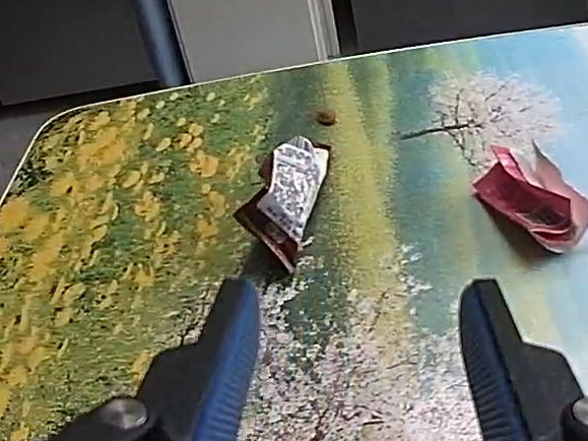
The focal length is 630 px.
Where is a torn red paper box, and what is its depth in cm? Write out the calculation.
Location: (534, 197)
Endpoints: (515, 221), (556, 165)
Size in pixels = √((556 − 515)² + (221 − 165)²) = 69 px
Actual size ≈ 4.0 cm
Distance from the camera = focal length × actual size ÷ size in pixels = 630 × 4.0 ÷ 69 = 36.5 cm
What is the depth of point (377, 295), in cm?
33.1
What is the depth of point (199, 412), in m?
0.08
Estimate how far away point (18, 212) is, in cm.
43.5
